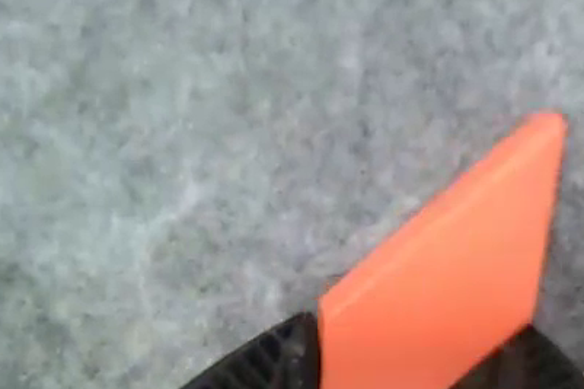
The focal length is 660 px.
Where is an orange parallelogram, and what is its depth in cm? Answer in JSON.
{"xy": [447, 287], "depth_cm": 10.7}
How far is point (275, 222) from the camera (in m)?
0.115
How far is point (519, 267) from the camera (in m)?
0.107
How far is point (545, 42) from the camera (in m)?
0.106
